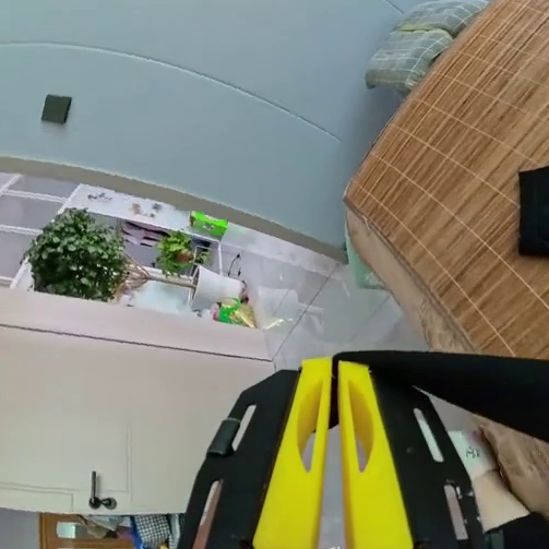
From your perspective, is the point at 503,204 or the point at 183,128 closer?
the point at 503,204

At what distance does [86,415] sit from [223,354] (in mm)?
1088

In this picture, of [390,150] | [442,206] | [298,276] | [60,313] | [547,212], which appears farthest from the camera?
[298,276]

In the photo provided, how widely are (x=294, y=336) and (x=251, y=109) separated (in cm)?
157.7

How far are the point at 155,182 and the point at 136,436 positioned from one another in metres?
1.33

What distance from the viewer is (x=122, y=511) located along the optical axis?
1162mm

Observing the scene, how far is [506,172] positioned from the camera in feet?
1.40

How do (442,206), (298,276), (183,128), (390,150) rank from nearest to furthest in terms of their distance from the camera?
(442,206) → (390,150) → (183,128) → (298,276)

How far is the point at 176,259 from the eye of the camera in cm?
337.5

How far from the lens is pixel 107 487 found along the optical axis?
1.23m

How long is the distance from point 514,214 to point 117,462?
74.69 inches

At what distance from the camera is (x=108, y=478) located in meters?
1.27

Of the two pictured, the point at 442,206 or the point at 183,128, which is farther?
the point at 183,128

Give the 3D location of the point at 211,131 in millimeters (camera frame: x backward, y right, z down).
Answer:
(-1343, -291, -641)

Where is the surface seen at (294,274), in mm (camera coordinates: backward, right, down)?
(-2674, 164, -2)

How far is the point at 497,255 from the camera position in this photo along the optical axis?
0.41 metres

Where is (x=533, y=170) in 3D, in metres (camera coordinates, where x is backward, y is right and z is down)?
(-0.384, 0.395, -0.202)

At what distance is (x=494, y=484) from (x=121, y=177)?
1680 mm

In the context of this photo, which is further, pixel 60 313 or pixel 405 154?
pixel 60 313

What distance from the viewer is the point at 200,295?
3.02 metres

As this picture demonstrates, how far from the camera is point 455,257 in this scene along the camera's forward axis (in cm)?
47.4

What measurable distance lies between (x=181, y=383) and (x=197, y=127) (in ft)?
4.90

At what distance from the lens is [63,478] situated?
1.16 meters
